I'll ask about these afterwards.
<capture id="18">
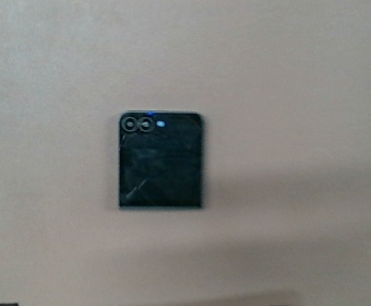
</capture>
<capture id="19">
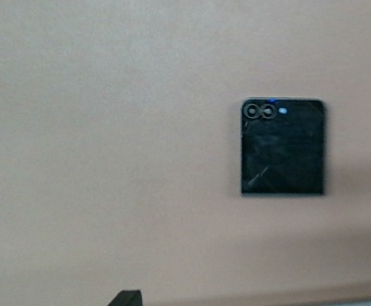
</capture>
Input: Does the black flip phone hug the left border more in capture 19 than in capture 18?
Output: No.
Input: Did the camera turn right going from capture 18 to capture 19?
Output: No.
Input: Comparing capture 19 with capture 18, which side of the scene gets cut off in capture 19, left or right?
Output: Right.
